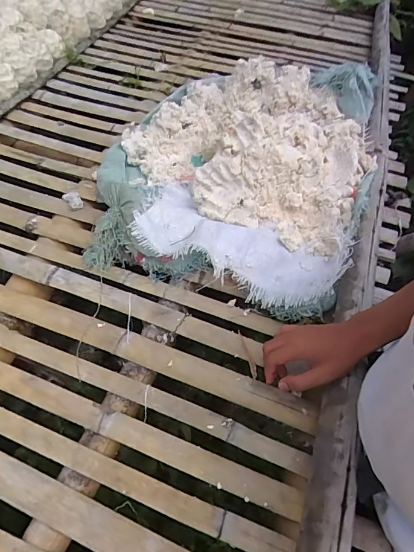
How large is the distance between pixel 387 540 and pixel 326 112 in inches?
32.24

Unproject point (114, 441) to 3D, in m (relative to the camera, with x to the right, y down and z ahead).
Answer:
(-0.135, 0.242, 0.544)

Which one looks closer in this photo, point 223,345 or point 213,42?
point 223,345

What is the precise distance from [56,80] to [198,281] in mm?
862

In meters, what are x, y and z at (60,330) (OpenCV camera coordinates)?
(-0.252, 0.094, 0.642)

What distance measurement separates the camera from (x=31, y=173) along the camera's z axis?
0.89 metres

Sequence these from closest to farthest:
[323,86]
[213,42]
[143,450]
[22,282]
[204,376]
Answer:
[143,450] → [204,376] → [22,282] → [323,86] → [213,42]

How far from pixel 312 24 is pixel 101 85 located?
88.4 cm

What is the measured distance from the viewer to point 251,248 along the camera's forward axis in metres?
0.73

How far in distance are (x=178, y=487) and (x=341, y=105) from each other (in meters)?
0.92

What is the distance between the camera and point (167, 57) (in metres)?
1.25

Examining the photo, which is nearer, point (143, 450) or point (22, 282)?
point (143, 450)

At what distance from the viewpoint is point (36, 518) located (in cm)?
48.3

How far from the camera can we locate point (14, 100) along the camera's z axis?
1.04 metres

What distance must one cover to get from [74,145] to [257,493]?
2.859 ft

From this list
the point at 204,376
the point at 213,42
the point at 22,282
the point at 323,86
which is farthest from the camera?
the point at 213,42

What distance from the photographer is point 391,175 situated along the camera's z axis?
34.90 inches

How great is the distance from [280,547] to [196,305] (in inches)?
14.62

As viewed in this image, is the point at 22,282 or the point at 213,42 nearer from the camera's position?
the point at 22,282

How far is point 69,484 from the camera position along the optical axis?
0.51 m

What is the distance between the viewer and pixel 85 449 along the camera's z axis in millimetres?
531

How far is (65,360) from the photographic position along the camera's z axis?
603mm

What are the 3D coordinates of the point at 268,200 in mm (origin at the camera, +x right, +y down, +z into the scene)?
(130, -159, 788)
